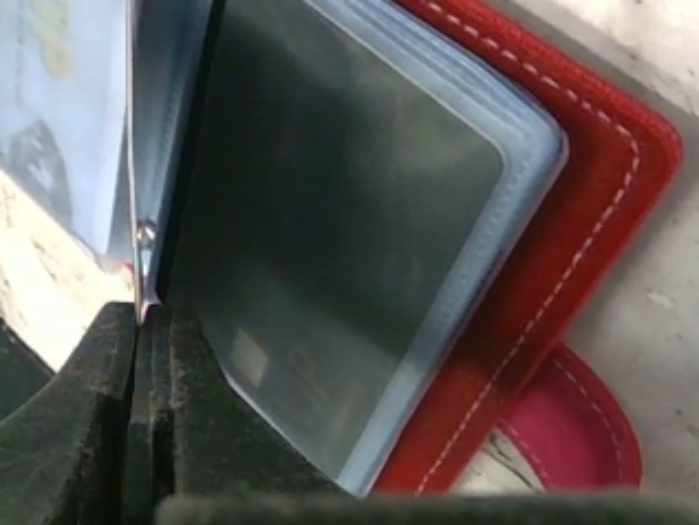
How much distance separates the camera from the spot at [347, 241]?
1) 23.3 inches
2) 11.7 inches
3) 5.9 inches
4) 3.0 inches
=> 3) 5.9 inches
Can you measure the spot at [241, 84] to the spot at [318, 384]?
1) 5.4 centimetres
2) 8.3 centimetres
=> 1) 5.4 centimetres
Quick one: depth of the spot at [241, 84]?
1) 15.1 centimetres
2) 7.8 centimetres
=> 1) 15.1 centimetres
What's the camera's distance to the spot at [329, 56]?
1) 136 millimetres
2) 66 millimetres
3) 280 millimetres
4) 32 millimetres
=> 1) 136 millimetres
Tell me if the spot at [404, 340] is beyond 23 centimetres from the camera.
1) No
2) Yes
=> 1) No
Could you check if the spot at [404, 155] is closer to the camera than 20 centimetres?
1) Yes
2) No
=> 1) Yes
